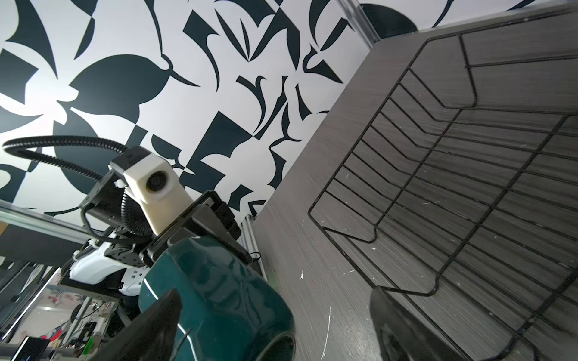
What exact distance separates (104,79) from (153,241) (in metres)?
0.55

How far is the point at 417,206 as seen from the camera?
33.9cm

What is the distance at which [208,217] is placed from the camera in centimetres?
21.9

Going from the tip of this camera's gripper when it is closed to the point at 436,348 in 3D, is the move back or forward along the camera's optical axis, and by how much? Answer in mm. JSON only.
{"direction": "back", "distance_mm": 32}

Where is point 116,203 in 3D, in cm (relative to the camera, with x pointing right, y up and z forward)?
(-18.6, -2.4, 23.7)

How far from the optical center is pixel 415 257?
307mm

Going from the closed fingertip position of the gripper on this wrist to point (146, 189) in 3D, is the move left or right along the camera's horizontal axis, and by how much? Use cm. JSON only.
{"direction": "left", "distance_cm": 11.2}

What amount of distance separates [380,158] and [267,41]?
18.24 inches

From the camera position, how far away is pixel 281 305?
0.437ft

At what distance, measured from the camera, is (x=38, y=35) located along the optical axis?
46.6 centimetres

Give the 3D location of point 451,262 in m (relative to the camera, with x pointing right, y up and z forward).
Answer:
(0.240, -0.103, 0.275)

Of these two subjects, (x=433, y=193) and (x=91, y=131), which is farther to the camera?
(x=91, y=131)

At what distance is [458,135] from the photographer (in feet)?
1.10

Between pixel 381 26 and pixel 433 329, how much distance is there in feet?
2.61

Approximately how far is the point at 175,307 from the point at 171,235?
136 millimetres

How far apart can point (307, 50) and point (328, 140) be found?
288 millimetres

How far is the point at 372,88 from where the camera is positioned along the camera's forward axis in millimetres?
558

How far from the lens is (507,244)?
24.2 centimetres

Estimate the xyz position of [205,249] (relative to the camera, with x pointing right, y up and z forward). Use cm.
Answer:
(-5.9, -5.3, 17.0)

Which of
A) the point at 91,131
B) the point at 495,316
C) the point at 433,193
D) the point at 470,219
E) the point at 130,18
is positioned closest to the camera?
the point at 495,316

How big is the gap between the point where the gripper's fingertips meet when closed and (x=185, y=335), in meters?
0.06

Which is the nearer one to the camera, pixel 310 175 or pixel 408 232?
pixel 408 232

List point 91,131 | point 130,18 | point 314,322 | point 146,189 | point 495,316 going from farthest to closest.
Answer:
point 91,131 > point 130,18 > point 314,322 > point 495,316 > point 146,189

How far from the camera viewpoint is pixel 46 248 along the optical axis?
0.64 metres

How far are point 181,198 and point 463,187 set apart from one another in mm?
391

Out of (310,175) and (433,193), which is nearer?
(433,193)

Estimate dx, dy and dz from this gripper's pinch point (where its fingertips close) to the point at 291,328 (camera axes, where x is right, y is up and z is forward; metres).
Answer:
(0.012, -0.038, 0.037)
